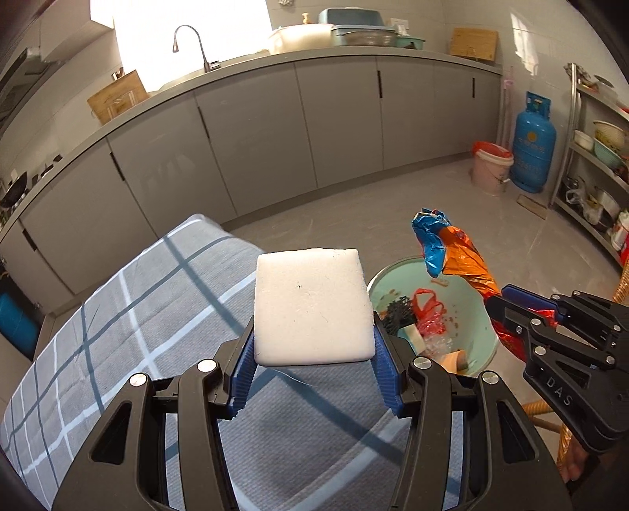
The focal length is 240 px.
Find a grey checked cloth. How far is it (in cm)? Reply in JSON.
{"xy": [315, 439], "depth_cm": 14.3}
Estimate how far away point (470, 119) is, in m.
1.199
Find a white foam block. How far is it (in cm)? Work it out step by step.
Position in the image: (313, 313)
Opposite edges: (254, 309), (370, 303)
Size in the image = √((370 − 254)² + (309 − 303)²) = 116 px
True size ≈ 5.3 cm
Distance from the camera = focal length × true size / size in the image = 240 × 5.3 / 116 = 11.0 cm
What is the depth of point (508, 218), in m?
0.958
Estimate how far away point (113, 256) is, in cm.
97.0
